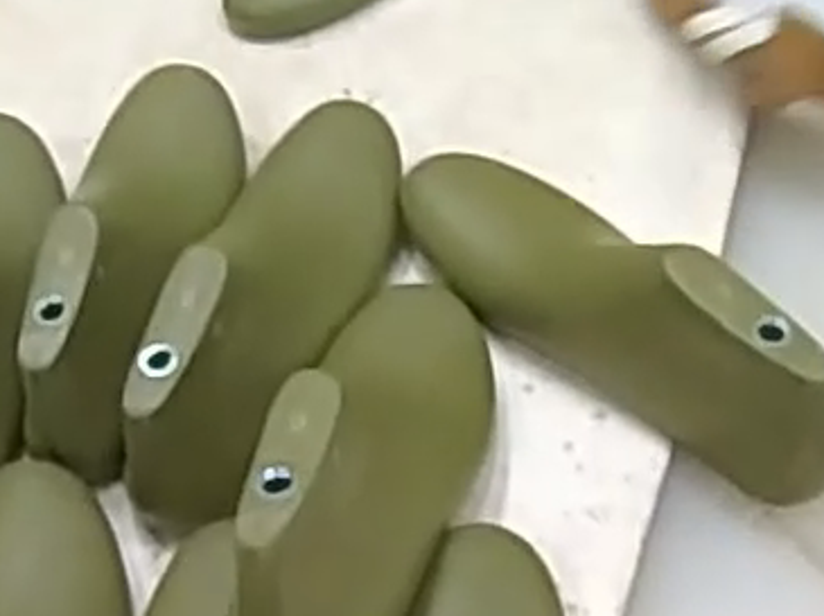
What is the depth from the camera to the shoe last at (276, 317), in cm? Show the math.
Edges: (380, 115), (130, 500)
Actual size across the line of sight ≈ 22.4 cm
Size in the image = √((380 - 130)² + (500 - 115)²) = 459 px
Focal length ≈ 1510 px
Distance = focal length × actual size / size in the image = 1510 × 22.4 / 459 = 73.7 cm
